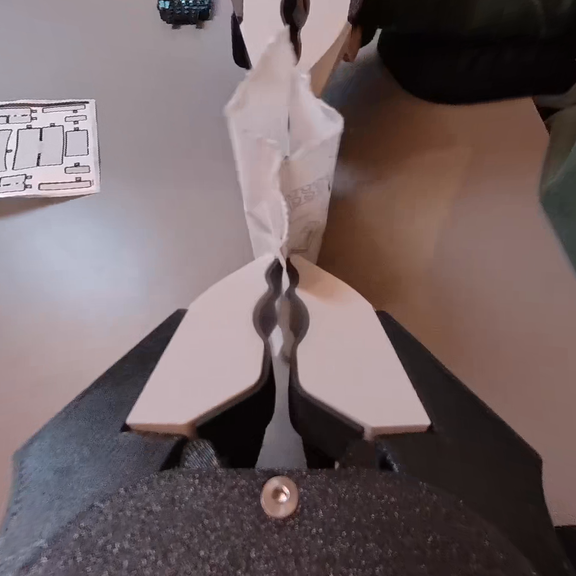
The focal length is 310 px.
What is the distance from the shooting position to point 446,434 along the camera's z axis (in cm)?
6.3

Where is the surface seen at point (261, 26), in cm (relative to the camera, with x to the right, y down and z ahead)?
(-1.4, -14.0, 16.5)

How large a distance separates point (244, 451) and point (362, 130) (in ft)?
0.815

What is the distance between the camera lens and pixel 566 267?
0.205 metres

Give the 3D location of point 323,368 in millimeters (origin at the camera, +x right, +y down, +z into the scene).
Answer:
(9, 20, 76)

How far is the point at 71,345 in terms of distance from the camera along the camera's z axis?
0.570 feet

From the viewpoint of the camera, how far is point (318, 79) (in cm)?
16.6

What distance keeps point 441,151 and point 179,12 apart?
11.59 inches

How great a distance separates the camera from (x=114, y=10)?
0.327m

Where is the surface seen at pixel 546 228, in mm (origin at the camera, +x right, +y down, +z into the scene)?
(180, -41, 218)

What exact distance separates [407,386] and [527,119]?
1.024 ft

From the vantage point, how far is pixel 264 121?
0.098 metres

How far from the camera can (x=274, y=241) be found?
114mm

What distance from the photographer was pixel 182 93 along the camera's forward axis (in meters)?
0.271

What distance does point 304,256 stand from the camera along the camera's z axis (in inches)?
5.28

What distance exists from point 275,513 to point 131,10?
0.465m

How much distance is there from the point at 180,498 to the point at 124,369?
0.036 m

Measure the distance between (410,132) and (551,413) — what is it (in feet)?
0.713
